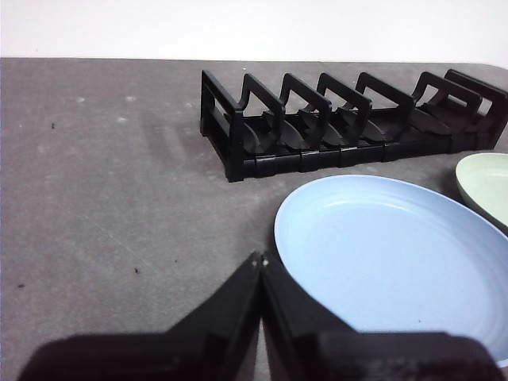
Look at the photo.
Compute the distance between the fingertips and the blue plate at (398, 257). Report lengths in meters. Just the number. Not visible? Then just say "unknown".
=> 0.204
